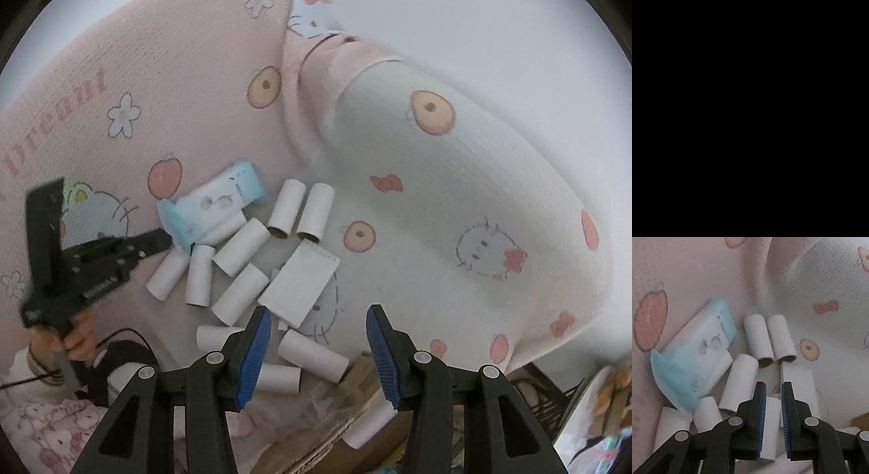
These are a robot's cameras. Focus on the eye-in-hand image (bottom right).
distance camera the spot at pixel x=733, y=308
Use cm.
36.7
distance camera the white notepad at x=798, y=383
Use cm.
34.4
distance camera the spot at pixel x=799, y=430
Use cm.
7.5
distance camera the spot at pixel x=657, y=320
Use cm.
19.9
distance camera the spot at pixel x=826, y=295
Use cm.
35.9
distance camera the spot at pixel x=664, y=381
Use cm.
20.3
